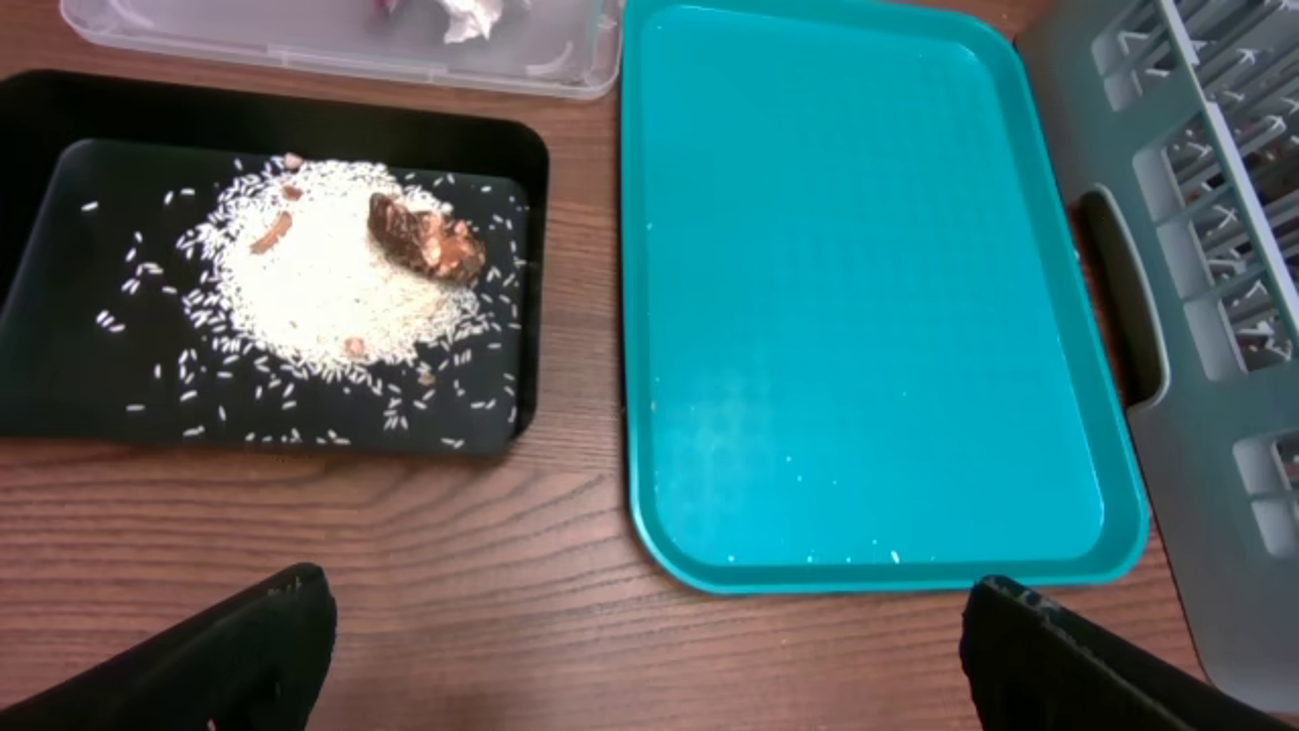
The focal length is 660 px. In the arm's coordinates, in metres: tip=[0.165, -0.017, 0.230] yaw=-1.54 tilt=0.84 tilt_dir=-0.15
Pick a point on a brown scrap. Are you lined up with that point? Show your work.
Brown scrap: pixel (264, 244)
Where the gripper would land if lowered straight down: (551, 614)
Error right in the image ≈ -0.161 m
Error up in the image ≈ 0.180 m
Image right, in the arm's axes = (cos(yaw), sin(yaw)) = (cos(-1.54), sin(-1.54)) = (0.031, -1.000)
Image up, in the arm's axes = (-sin(yaw), cos(yaw)) = (1.000, 0.031)
Move = error right · image right + error up · image up = -0.161 · (0.031, -1.000) + 0.180 · (1.000, 0.031) = (0.175, 0.167) m
Target = tip + move = (0.165, -0.017) + (0.175, 0.167) = (0.340, 0.150) m
Distance to move = √(0.175² + 0.167²) = 0.242 m
Lined up (within 0.02 m)? 0.242 ≥ 0.02, so no
